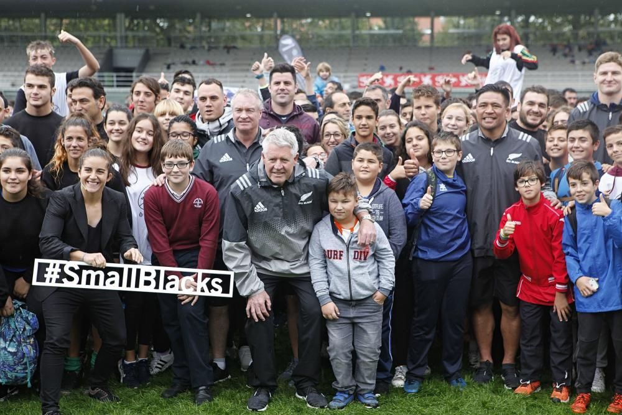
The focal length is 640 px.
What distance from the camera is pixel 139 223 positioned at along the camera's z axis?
17.9 feet

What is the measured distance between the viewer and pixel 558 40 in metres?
34.3

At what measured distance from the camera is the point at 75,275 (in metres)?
4.69

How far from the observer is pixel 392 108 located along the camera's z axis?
7.78m

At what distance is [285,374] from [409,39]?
33.1 meters

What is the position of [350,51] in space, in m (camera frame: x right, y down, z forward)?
(2.19, -8.66, 35.47)

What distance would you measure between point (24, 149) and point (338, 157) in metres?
2.73

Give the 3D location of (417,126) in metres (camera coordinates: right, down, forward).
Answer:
(0.91, -0.70, 5.50)

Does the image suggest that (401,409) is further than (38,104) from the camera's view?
No

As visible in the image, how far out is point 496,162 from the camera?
545 centimetres

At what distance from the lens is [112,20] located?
3619cm

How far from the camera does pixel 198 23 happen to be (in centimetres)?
3631

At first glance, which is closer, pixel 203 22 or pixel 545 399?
pixel 545 399

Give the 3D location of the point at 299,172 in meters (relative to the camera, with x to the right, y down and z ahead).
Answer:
(-0.09, -0.27, 4.96)

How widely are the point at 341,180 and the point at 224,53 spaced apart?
106ft

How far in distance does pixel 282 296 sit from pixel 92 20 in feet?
113

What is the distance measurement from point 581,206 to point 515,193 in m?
0.68

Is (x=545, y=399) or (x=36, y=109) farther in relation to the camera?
(x=36, y=109)

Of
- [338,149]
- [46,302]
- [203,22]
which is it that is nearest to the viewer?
[46,302]

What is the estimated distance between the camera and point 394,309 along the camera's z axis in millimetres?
5543

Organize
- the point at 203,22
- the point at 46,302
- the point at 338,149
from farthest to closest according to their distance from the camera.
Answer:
the point at 203,22 → the point at 338,149 → the point at 46,302

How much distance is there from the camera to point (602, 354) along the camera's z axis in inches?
205

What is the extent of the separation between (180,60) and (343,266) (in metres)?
32.5
